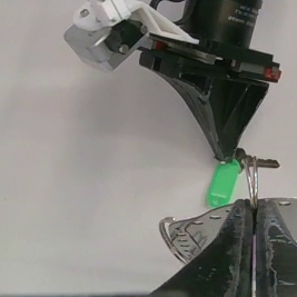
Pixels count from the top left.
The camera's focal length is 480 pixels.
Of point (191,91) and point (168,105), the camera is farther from point (168,105).
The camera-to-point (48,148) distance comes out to 53.8 centimeters.
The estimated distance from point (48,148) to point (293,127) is 26.0 centimeters.
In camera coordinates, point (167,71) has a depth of 35.5 centimeters.
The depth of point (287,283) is 8.0 centimeters.
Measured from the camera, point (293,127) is 42.2 centimeters away.
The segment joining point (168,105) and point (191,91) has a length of 11.6 centimeters.
